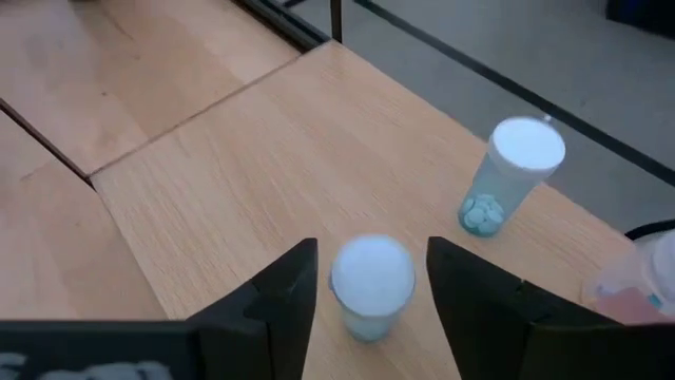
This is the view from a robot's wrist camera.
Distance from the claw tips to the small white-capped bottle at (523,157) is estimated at 6.6 cm.
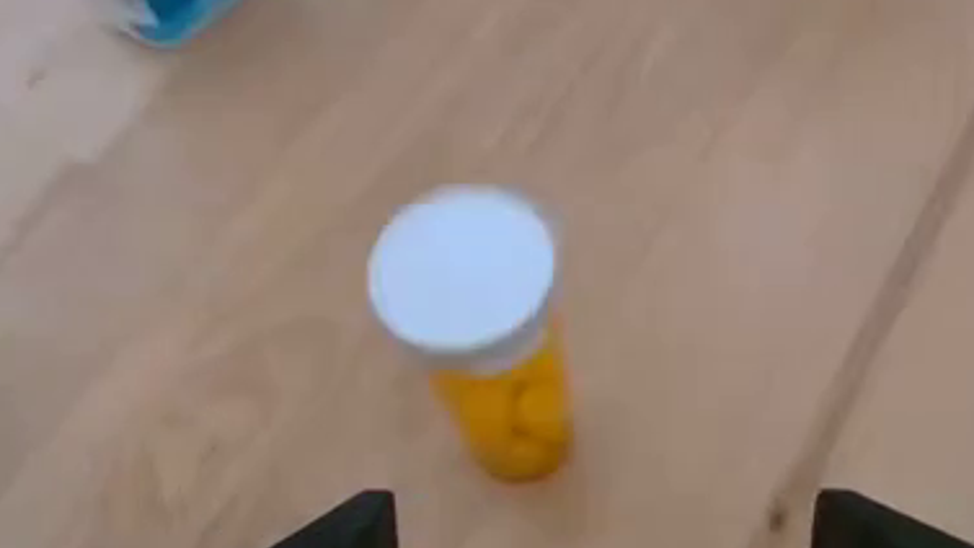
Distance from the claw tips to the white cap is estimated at 4.2 cm.
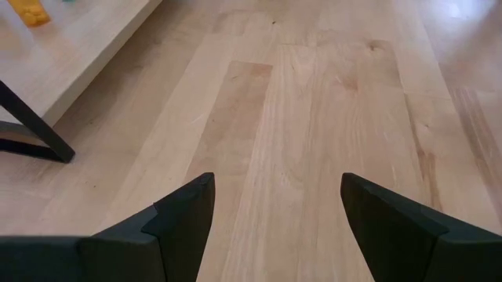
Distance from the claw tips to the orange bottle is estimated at 29.7 cm.
